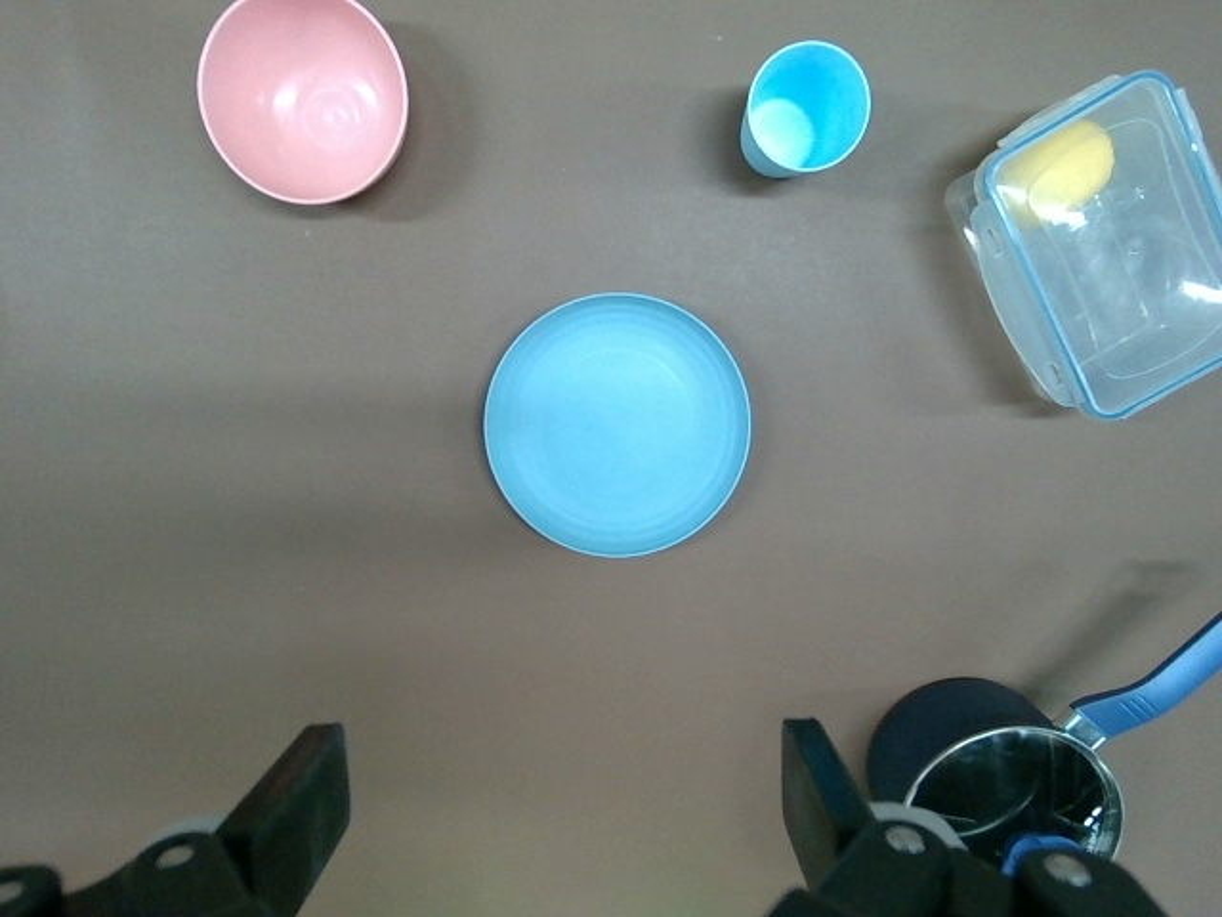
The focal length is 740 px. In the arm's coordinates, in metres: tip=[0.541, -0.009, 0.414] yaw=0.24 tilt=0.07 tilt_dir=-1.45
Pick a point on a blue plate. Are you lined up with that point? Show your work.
Blue plate: at (617, 415)
Where the gripper would land: (600, 440)
Error right in the image ≈ 0.013 m
Error up in the image ≈ 0.019 m
Image right, in the arm's axes = (cos(yaw), sin(yaw)) = (cos(0.24), sin(0.24)) = (0.971, 0.238)
Image up, in the arm's axes = (-sin(yaw), cos(yaw)) = (-0.238, 0.971)
Move = error right × image right + error up × image up = 0.013 × (0.971, 0.238) + 0.019 × (-0.238, 0.971) = (0.008, 0.022) m
Target = tip + move = (0.541, -0.009) + (0.008, 0.022) = (0.549, 0.013) m
Length of the move = √(0.008² + 0.022²) = 0.023 m
Lined up (within 0.02 m)? 0.023 ≥ 0.02, so no
